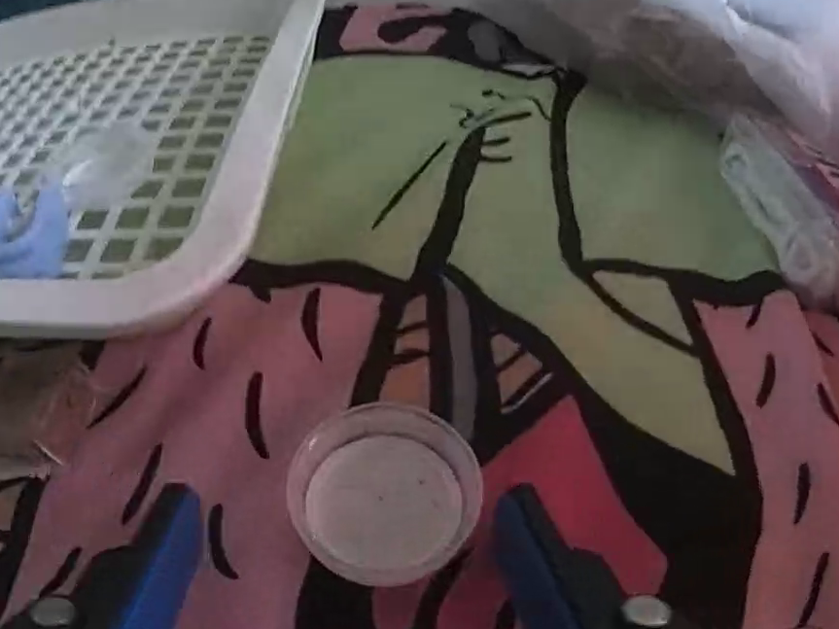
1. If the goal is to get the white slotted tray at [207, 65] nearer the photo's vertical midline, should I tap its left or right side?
left
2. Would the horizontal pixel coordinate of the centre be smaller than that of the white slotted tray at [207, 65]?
no
